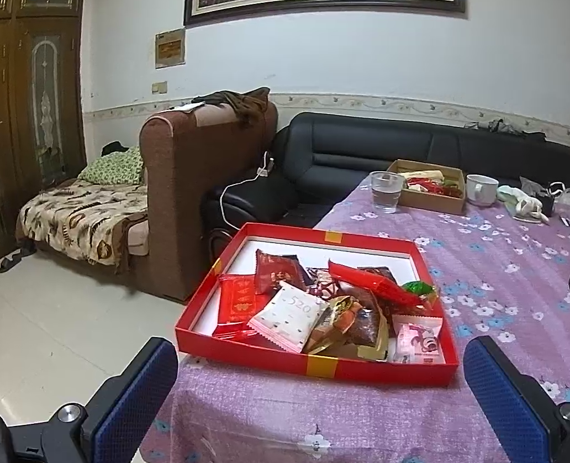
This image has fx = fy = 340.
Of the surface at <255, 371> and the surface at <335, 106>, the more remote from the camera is the surface at <335, 106>.
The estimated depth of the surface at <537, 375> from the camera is 0.8 ft.
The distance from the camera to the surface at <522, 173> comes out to 4.7 ft.
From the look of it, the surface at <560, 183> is 4.4 ft from the camera.
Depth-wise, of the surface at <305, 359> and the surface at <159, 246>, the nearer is the surface at <305, 359>.
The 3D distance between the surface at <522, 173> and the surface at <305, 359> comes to 5.7 ft.
